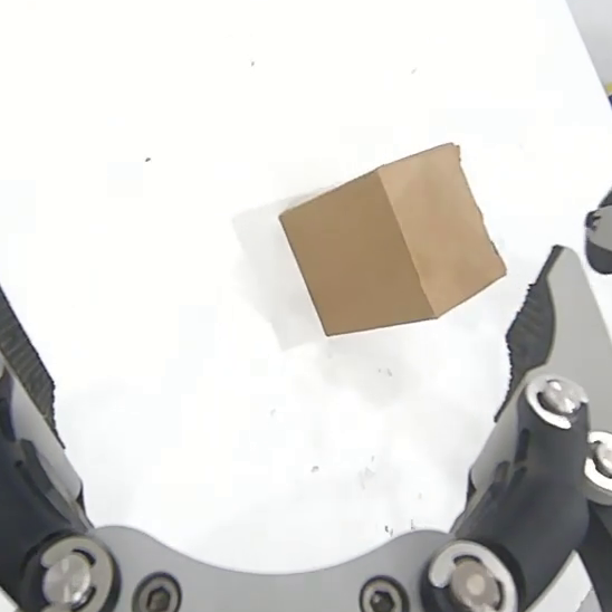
1. Could you tell me the width of the brown corrugated-cardboard carton? Report lengths in inches.
4.2 in.
2. Work out how far the brown corrugated-cardboard carton is from the camera's viewpoint. Report lengths in inches.
10.7 in.
